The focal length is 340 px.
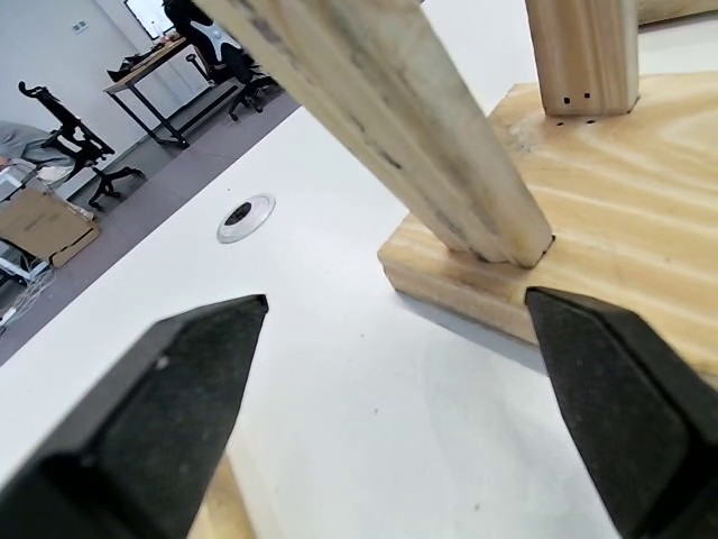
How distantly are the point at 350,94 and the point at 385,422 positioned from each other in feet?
0.408

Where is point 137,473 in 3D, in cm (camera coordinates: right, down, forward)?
(-3.5, 2.8, 5.1)

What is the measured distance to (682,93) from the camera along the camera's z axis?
0.523 feet

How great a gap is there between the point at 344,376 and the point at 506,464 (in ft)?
0.266

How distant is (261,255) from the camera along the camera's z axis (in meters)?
0.275

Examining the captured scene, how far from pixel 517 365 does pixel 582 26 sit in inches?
5.88

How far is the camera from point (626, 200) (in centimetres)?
13.8

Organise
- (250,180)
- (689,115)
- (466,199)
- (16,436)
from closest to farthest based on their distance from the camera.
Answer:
(466,199), (689,115), (16,436), (250,180)

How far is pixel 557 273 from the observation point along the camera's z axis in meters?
0.130

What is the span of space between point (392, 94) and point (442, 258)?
3.44 inches

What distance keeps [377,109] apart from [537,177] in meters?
0.111

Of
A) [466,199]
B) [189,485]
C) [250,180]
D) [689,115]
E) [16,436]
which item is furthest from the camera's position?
[250,180]

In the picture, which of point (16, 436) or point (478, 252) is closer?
point (478, 252)

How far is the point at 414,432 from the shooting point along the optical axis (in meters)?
0.140

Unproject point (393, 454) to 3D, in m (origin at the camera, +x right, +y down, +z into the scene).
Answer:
(0.009, 0.068, 0.138)

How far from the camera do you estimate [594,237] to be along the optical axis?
0.133 meters

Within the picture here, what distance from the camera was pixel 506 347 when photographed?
146 millimetres

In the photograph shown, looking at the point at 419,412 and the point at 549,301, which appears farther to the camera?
the point at 419,412

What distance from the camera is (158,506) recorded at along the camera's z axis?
0.180ft

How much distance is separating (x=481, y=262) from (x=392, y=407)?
0.075 m

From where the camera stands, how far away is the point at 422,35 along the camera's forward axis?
0.078 meters

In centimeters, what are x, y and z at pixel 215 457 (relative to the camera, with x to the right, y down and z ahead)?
(-3.2, 3.5, 7.1)

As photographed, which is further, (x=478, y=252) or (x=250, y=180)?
(x=250, y=180)
